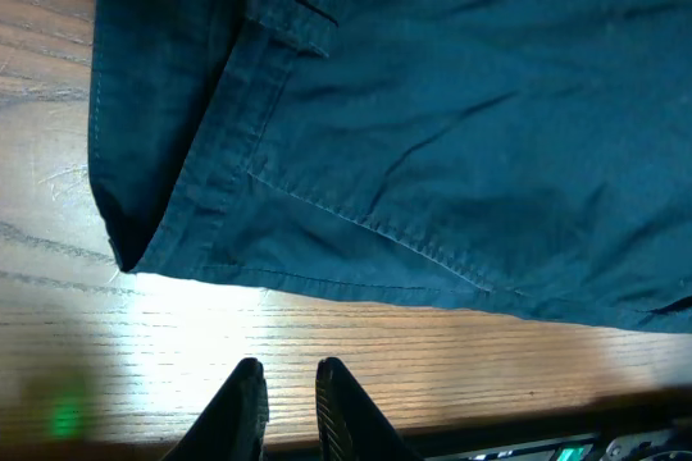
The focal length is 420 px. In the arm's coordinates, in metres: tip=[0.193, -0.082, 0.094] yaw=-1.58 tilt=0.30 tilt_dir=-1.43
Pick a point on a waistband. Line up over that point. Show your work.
Waistband: at (224, 153)
Where the gripper would land: (226, 229)
Gap right in the image ≈ 0.001 m
Gap up in the image ≈ 0.032 m
Image right, in the arm's axes = (cos(yaw), sin(yaw)) = (cos(-1.58), sin(-1.58)) = (-0.009, -1.000)
Image up, in the arm's axes = (-sin(yaw), cos(yaw)) = (1.000, -0.009)
Move = gap right · image right + gap up · image up = 0.001 · (-0.009, -1.000) + 0.032 · (1.000, -0.009) = (0.032, -0.001) m
New position = tip + move = (0.193, -0.082) + (0.032, -0.001) = (0.225, -0.083) m
Distance to move = √(0.032² + (-0.001)²) = 0.032 m
Lined up before the move (within 0.02 m)? 0.032 ≥ 0.02, so no
